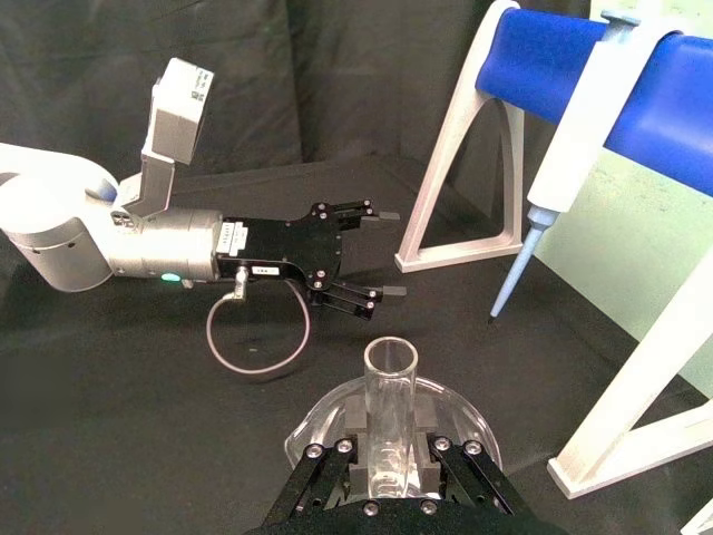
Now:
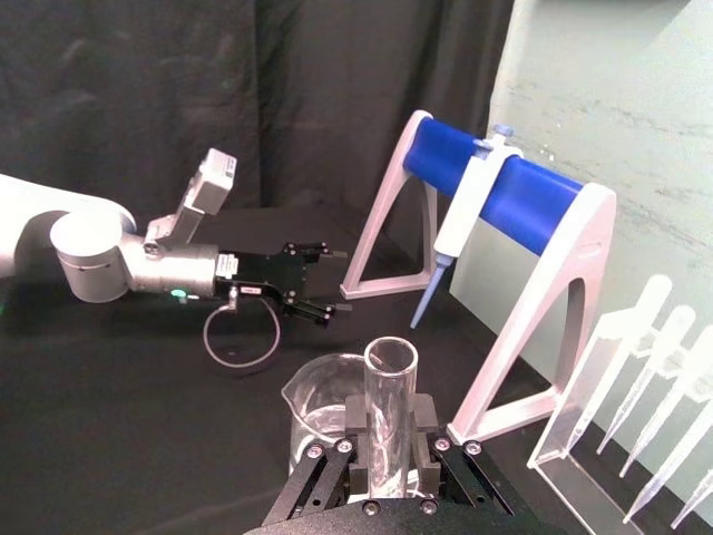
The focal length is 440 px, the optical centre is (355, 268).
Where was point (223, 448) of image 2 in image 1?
[229, 490]
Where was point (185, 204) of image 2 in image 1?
[143, 150]
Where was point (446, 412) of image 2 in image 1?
[542, 438]
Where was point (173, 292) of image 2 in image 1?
[163, 276]
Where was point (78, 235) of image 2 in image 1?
[26, 206]
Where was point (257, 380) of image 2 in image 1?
[283, 387]
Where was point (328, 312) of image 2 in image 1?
[371, 299]
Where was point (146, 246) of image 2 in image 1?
[114, 216]
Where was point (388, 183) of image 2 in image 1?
[455, 113]
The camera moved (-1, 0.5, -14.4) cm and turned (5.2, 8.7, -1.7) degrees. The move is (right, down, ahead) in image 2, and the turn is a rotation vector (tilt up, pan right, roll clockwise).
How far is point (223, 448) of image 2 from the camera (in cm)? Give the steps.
Match in image 1: (229, 490)
Lens distortion: small
Corrected for the turn = (229, 490) rotated by (-5.2, -8.7, 1.7) degrees = (135, 553)
Shift in y = 553 - 448 = 105 px
Pixels from centre = 553 - 268 = 285 px
Depth = (focal length · move down - pixels from centre · move ahead) / shift = (440 · 0.5 - 285 · (-14.4)) / 105 = (220 - (-4104)) / 105 = 4324 / 105 = 41.2 cm
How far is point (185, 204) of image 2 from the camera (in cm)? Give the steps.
Match in image 1: (143, 150)
Lens distortion: small
Corrected for the turn = (143, 150) rotated by (-5.2, -8.7, 1.7) degrees = (63, 176)
Shift in x = 63 - 185 = -122 px
Pixels from centre = 63 - 355 = -292 px
Depth = (focal length · move right - pixels from centre · move ahead) / shift = (440 · (-1) - (-292) · (-14.4)) / (-122) = (-440 - 4204.8) / (-122) = -4644.8 / (-122) = 38.1 cm
